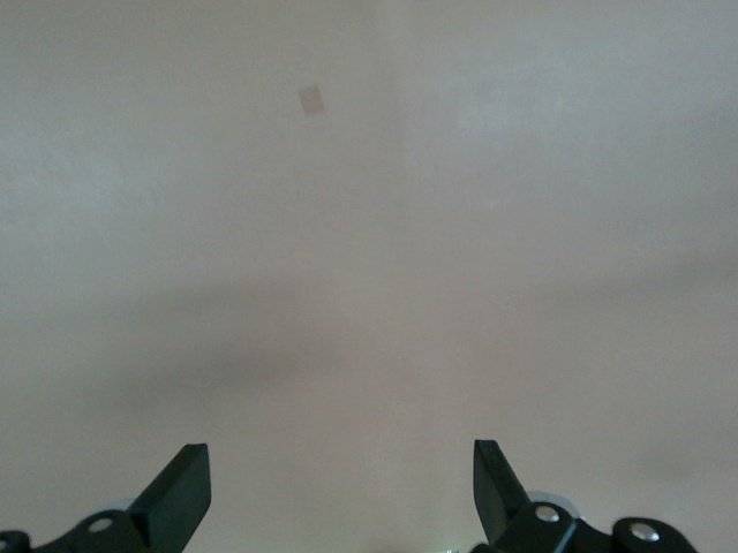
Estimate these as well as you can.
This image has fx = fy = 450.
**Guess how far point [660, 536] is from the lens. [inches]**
That's 3.6 in.

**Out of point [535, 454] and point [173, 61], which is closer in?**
Point [173, 61] sits closer.

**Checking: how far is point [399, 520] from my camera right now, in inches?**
Somewhere near 24.9 in.

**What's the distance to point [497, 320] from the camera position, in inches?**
Maybe 22.5 in.

